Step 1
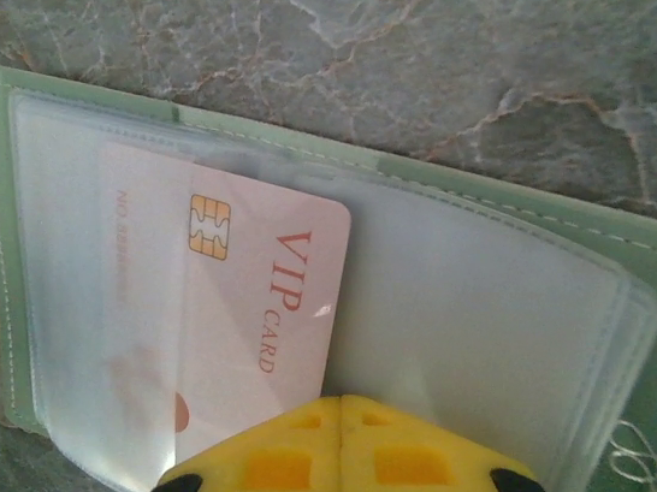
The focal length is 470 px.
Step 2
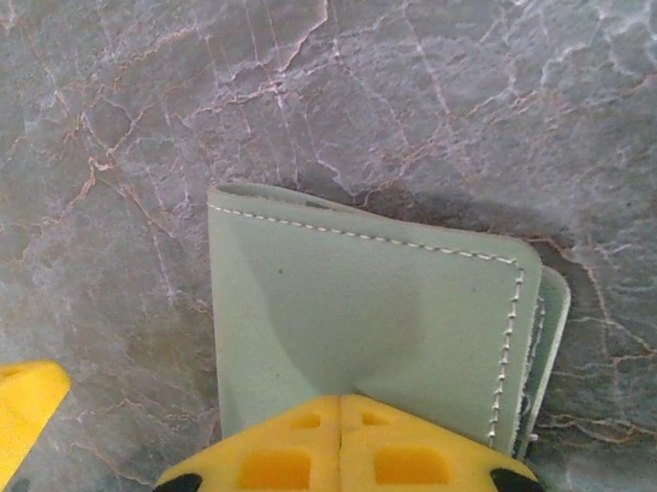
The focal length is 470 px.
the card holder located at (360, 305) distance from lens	90 millimetres
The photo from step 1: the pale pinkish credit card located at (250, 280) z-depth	95 millimetres
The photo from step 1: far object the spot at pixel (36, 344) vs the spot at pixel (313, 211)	The spot at pixel (36, 344)
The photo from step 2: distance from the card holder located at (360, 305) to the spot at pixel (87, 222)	127 millimetres
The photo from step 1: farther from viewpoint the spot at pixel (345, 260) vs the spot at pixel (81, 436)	The spot at pixel (81, 436)
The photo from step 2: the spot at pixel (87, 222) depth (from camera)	173 millimetres
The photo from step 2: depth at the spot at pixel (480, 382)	81 millimetres
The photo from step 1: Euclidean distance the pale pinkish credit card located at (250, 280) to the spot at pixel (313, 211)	21 millimetres
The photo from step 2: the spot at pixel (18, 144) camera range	191 millimetres
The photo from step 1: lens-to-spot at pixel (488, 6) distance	69 millimetres
